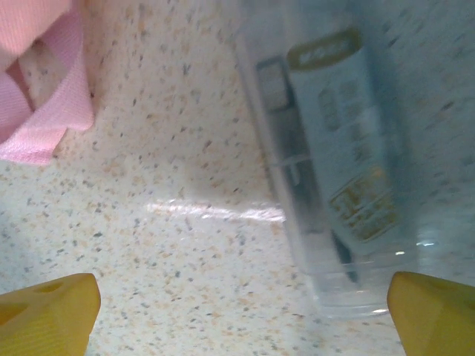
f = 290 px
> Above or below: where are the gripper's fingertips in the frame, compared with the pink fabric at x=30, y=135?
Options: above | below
below
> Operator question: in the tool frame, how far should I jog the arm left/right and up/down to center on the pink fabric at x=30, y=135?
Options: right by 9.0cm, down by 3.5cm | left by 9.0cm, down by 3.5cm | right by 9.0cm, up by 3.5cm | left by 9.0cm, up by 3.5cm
left by 9.0cm, up by 3.5cm
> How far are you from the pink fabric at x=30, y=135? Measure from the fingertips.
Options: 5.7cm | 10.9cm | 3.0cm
10.9cm
